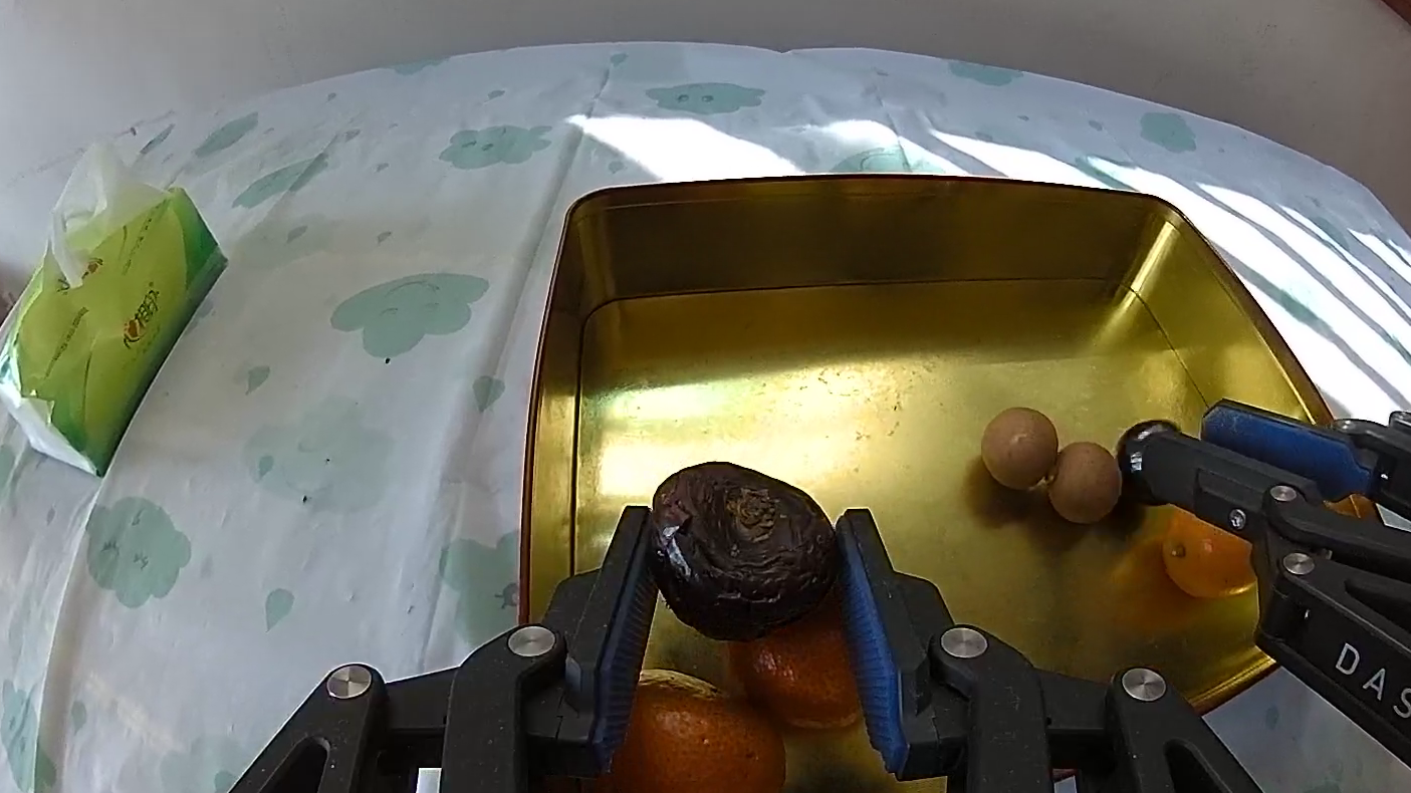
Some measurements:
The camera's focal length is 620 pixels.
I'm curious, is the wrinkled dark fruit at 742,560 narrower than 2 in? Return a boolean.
True

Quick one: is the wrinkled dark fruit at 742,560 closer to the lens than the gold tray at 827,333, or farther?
Closer

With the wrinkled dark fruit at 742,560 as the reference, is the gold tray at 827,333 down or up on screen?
Up

